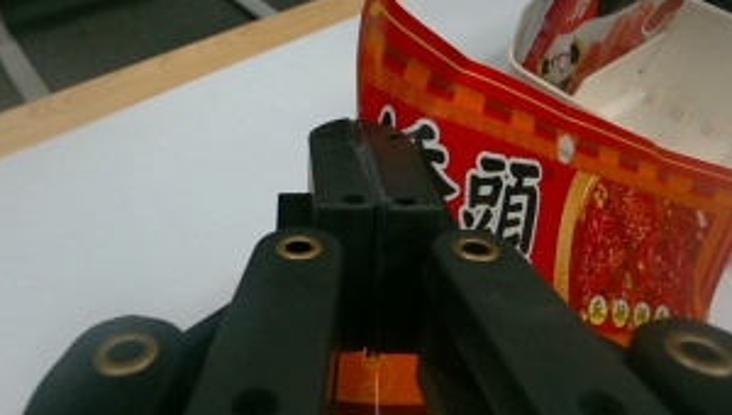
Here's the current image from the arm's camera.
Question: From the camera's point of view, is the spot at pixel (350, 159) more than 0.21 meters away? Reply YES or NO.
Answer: NO

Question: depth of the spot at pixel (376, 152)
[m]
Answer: Close to 0.107 meters.

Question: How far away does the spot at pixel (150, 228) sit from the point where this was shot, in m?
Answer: Around 0.328 meters.

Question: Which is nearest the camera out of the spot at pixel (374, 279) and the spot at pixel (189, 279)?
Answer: The spot at pixel (374, 279) is the nearer one.

